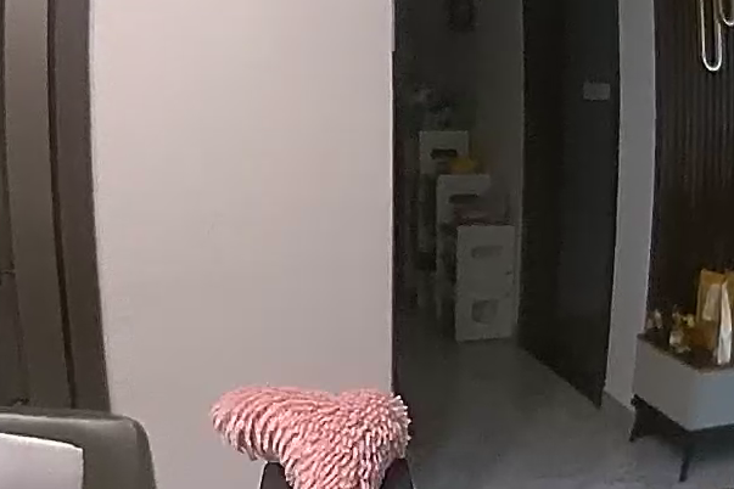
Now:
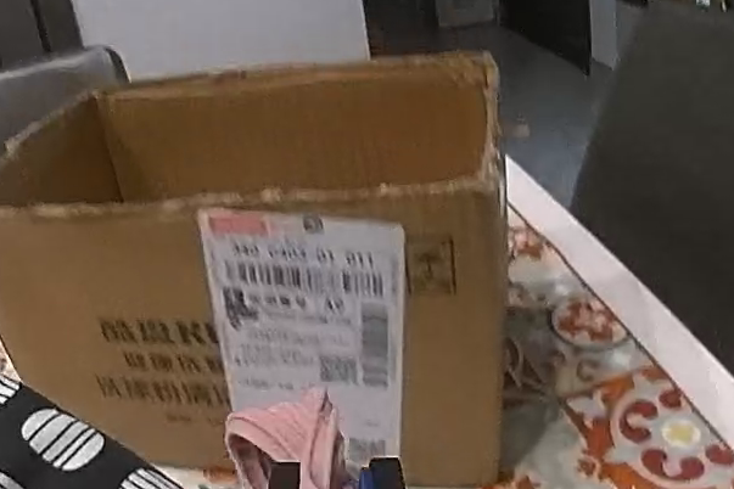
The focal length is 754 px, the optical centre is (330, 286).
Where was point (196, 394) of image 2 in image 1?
out of view
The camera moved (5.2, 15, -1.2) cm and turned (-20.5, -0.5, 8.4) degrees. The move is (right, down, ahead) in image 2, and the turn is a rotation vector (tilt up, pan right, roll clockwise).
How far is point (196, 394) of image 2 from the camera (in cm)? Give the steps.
Match in image 1: out of view, so can't triangulate
Estimated depth ≈ 32.2 cm
